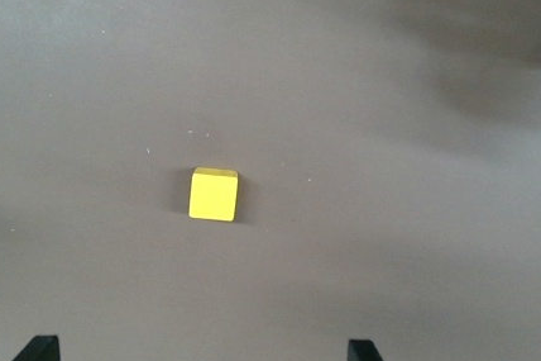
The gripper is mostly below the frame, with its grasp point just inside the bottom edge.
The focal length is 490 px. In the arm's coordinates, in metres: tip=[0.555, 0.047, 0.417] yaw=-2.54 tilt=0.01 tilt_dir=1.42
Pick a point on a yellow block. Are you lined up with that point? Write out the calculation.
Yellow block: pixel (214, 189)
Going straight down, the gripper lands at: (230, 185)
Error right in the picture ≈ -0.019 m
Error up in the picture ≈ -0.004 m
Picture right, in the arm's axes = (cos(yaw), sin(yaw)) = (cos(-2.54), sin(-2.54)) = (-0.824, -0.566)
Picture up, in the arm's axes = (-sin(yaw), cos(yaw)) = (0.566, -0.824)
Move = error right × picture right + error up × picture up = -0.019 × (-0.824, -0.566) + (-0.004) × (0.566, -0.824) = (0.013, 0.014) m
Goal = tip + move = (0.555, 0.047) + (0.013, 0.014) = (0.568, 0.061) m
Length of the move = √(0.013² + 0.014²) = 0.019 m
Lined up (within 0.02 m)? 0.019 < 0.02, so yes
